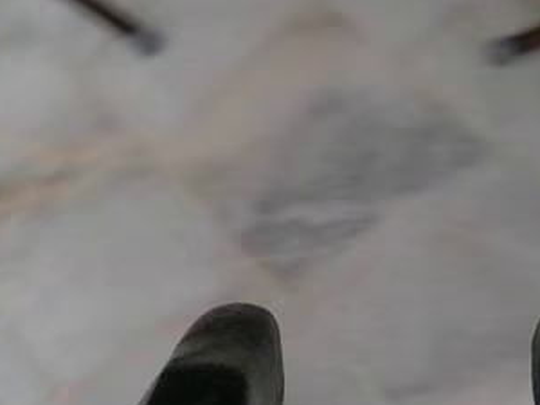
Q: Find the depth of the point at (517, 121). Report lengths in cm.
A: 80.1 centimetres
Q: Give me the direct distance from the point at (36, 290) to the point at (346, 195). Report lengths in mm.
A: 352 millimetres
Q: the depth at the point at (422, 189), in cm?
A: 78.1 centimetres
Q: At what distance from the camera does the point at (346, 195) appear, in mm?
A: 786 millimetres
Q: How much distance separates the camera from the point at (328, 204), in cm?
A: 78.4 centimetres
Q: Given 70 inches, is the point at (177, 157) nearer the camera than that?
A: yep
